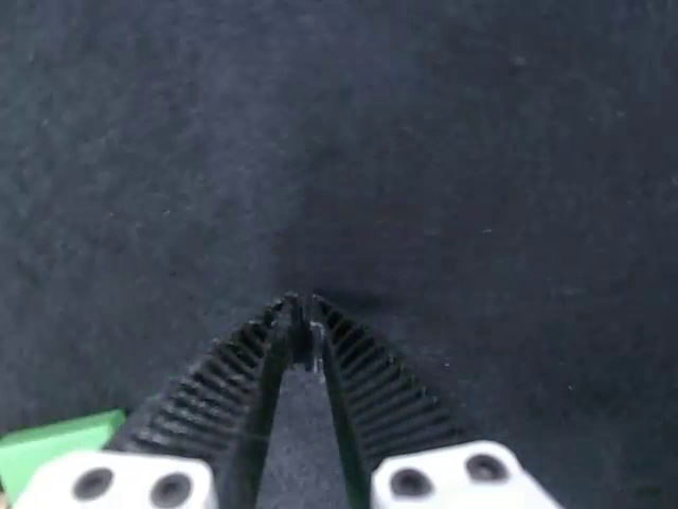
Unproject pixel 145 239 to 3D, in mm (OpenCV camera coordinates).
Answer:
(-52, -2, 134)

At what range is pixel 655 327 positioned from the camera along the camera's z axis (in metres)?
0.13

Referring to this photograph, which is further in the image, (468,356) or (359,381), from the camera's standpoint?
(468,356)

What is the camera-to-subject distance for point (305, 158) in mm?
127

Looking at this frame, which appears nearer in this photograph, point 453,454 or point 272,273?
point 453,454

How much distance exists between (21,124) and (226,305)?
2.86 inches

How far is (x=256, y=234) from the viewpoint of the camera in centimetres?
13.2

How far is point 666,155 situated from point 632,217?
18mm

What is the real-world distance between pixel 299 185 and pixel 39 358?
93 millimetres

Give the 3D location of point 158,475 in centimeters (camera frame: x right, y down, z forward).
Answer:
(-2.7, 3.5, 7.4)

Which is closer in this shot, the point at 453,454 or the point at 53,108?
the point at 453,454

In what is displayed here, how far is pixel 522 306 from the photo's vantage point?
0.13 meters

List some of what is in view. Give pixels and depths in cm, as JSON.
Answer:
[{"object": "black cloth", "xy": [424, 159], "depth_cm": 12.6}]

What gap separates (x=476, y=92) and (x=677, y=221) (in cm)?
6.3

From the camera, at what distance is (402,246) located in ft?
0.43

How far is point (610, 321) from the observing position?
0.435 feet

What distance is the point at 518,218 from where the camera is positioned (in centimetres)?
12.8

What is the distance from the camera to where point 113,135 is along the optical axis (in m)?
0.13
